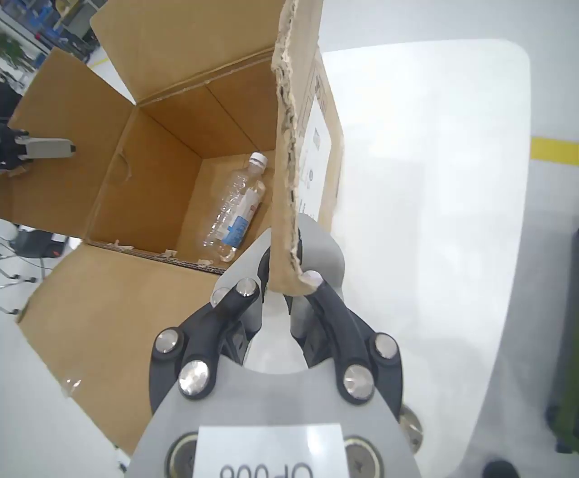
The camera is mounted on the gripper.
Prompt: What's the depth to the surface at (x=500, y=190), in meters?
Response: The surface at (x=500, y=190) sits 0.232 meters from the camera.

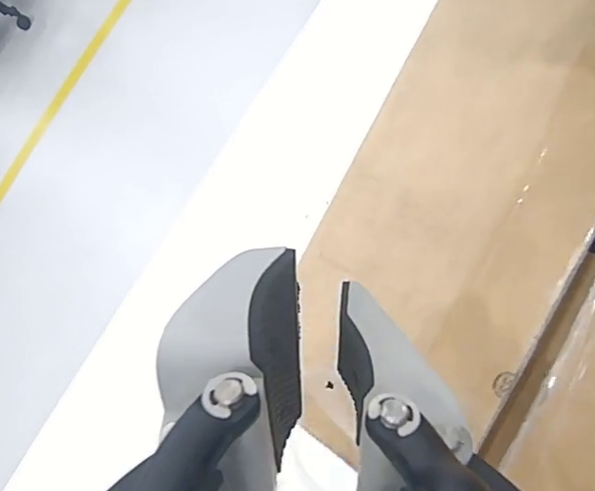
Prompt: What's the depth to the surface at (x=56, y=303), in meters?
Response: The surface at (x=56, y=303) sits 1.595 meters from the camera.

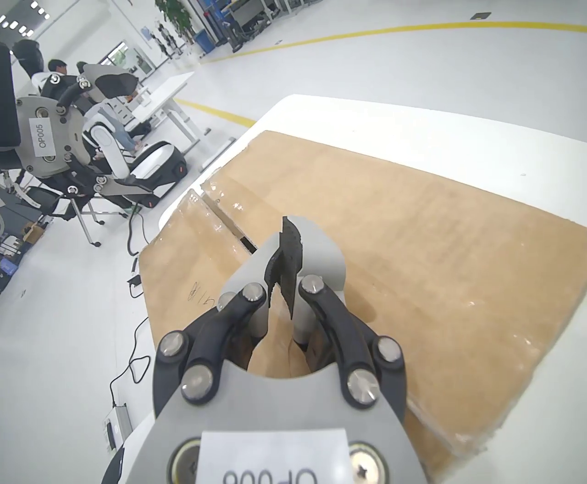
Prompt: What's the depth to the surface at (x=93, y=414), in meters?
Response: The surface at (x=93, y=414) sits 1.170 meters from the camera.

